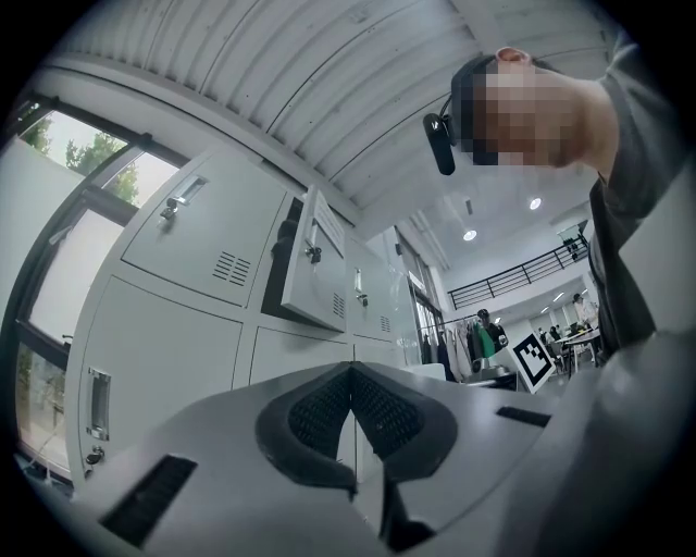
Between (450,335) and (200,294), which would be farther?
(450,335)

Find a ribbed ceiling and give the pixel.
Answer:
(273,77)

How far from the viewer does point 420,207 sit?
4.828 ft

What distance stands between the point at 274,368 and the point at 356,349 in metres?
0.262

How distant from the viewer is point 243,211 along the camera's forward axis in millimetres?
361

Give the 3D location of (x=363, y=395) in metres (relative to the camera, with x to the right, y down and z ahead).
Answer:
(0.010, 0.070, 0.088)

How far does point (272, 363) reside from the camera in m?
0.294

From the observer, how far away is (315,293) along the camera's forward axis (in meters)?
0.376

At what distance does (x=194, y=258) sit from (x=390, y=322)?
2.333 ft

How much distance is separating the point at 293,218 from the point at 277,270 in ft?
0.653

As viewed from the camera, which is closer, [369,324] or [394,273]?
[369,324]

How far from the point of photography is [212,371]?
0.689ft

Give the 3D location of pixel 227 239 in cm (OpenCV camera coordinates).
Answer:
(-26.3, -8.9, 31.2)

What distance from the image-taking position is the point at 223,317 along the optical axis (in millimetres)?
259

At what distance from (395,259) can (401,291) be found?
141.4 cm

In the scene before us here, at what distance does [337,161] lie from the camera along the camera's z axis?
1328 mm

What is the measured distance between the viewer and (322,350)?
1.297 ft

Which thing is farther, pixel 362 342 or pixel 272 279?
pixel 362 342

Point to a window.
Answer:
[60, 272]
